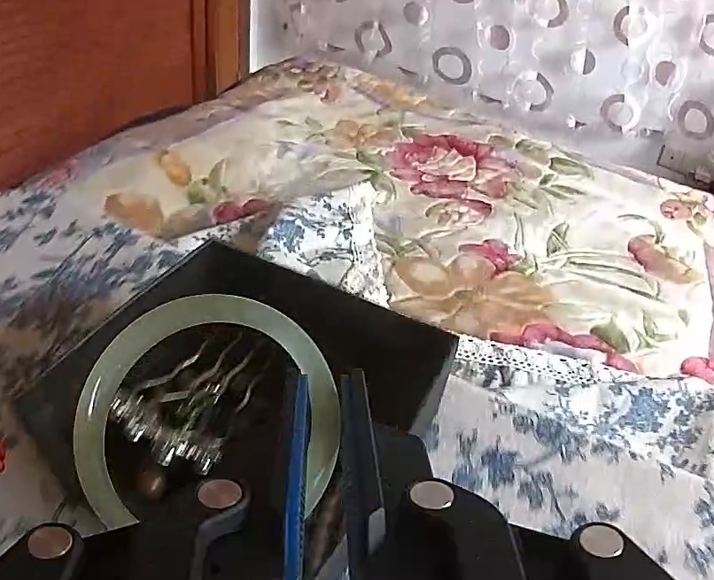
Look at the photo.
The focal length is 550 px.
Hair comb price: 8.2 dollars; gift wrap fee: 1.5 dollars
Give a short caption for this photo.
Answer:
Gripper at a pale green bangle over floral fabric
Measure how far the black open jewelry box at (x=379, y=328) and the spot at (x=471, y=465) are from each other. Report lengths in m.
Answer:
~0.077 m.
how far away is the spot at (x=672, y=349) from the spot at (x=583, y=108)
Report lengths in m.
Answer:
~1.358 m.
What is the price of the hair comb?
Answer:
8.2 dollars
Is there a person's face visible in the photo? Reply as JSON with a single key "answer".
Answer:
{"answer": "no"}
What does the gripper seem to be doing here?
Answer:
Grasping a pale green ring
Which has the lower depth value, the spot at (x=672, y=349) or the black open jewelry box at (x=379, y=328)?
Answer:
The black open jewelry box at (x=379, y=328).
